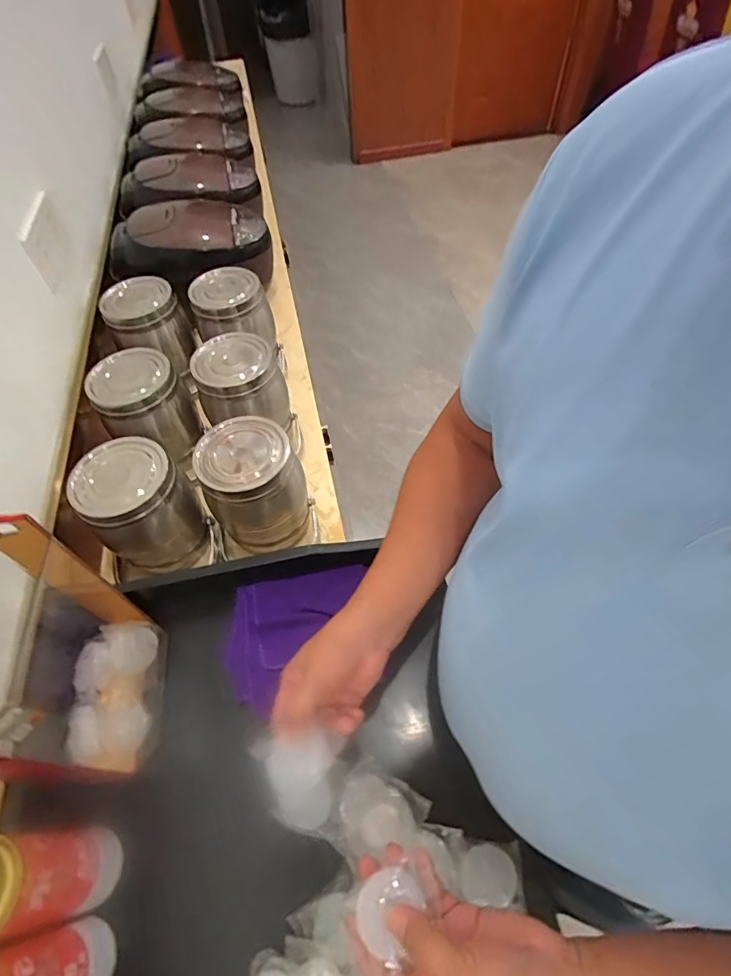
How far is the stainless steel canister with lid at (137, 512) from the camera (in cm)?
66.7
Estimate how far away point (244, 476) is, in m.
0.619
